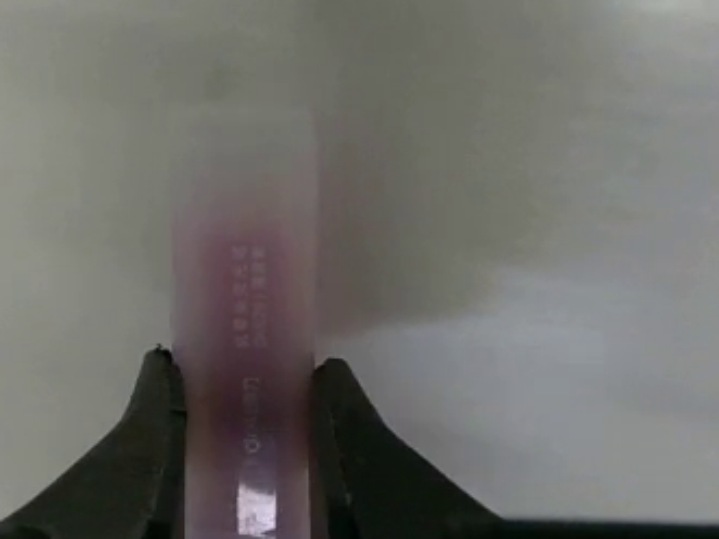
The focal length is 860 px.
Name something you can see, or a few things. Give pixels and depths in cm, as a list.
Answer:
- pale purple strip (246,348): 13.2 cm

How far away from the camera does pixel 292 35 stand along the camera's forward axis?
0.137 m

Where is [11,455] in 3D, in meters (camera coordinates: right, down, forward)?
(-0.078, 0.042, 0.185)

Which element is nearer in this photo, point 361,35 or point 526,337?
point 361,35

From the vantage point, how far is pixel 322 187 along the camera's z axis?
0.148m

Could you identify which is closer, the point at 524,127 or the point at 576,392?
the point at 524,127

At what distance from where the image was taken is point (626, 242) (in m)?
0.148

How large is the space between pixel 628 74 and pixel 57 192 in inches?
3.95

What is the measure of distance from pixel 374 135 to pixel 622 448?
0.252ft

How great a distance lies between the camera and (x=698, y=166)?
141mm

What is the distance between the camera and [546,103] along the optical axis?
139 mm

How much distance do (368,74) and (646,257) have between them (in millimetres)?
56

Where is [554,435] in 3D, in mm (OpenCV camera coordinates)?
(37, 31, 167)

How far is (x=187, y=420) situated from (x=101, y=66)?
67 millimetres

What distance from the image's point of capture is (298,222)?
0.429 feet

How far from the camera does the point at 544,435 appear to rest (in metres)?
0.168

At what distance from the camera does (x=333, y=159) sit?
0.146 meters

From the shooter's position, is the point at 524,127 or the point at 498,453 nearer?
the point at 524,127
